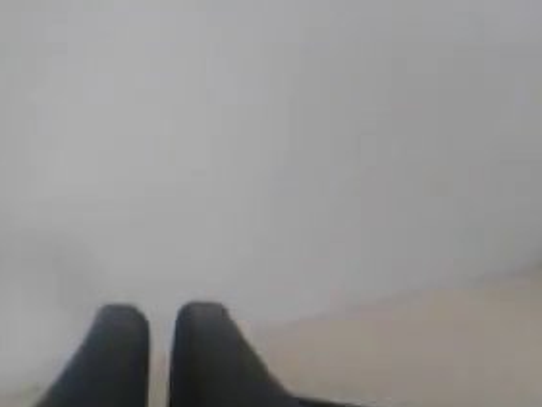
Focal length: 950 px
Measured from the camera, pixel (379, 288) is 86.8 cm away.
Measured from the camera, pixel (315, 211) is 77.0 cm away.
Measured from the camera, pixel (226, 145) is 68.2 cm away.
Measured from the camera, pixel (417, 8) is 73.8 cm away.
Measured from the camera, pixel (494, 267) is 96.4 cm away.
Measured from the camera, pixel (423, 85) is 78.1 cm away.
